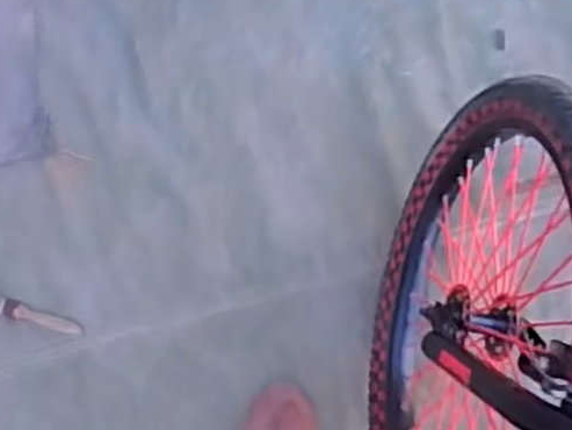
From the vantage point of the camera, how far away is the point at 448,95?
3.615ft

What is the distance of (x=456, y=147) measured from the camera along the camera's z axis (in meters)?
0.956

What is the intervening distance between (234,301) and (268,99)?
27.4cm

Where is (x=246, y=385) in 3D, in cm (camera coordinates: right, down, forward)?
(-5.3, 22.4, 114.2)

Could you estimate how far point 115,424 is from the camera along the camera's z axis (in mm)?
1172

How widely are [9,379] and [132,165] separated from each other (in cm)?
33.6

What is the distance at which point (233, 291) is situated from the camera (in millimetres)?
1136

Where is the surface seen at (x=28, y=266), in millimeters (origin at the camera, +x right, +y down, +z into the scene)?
(-353, 69, 1160)

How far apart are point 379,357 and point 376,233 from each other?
6.16 inches

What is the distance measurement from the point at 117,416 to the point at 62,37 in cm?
52.6

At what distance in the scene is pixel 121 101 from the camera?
3.737ft

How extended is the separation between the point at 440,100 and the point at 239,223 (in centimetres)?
31.5

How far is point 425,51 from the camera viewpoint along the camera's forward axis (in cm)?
110.0

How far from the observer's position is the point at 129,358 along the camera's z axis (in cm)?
116.3

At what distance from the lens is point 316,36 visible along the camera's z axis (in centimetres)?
109.3

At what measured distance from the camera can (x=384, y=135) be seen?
1091 millimetres

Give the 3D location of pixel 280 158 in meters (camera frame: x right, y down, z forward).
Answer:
(-0.008, -0.076, 1.108)

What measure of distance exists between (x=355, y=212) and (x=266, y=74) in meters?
0.217
